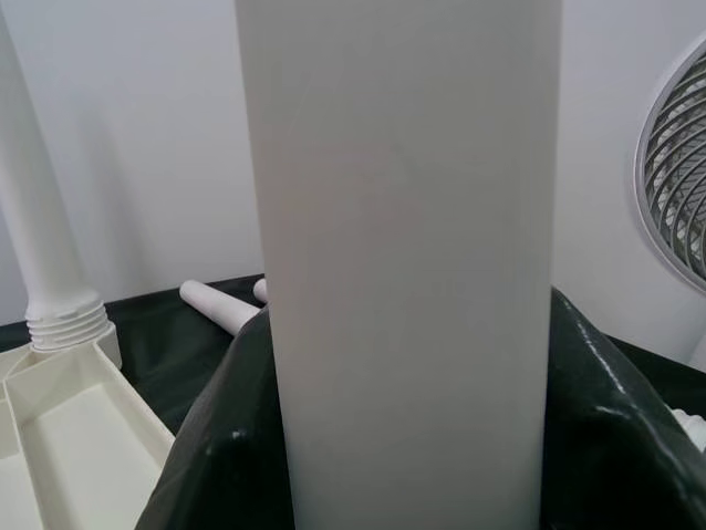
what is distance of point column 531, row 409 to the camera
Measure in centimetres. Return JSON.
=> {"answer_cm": 5.8}
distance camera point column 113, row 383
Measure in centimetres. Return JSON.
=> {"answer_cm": 29.4}
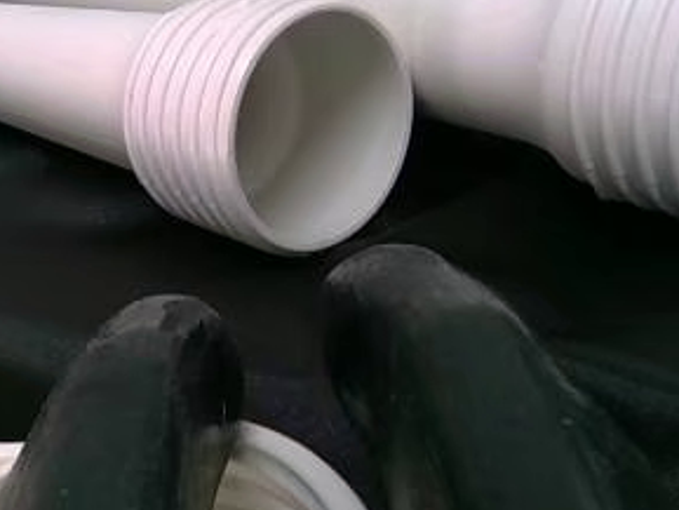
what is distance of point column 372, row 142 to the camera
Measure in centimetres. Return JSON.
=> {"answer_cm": 20.4}
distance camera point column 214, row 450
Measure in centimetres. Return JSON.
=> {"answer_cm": 8.1}
